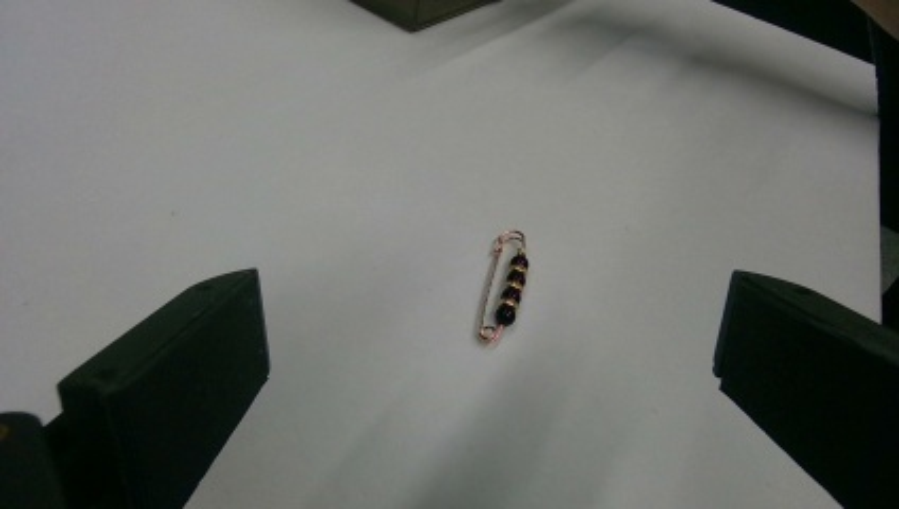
What's the distance from my viewpoint to the pin at pixel <516, 278>? (Unit: cm) No need to be exact. -> 18 cm
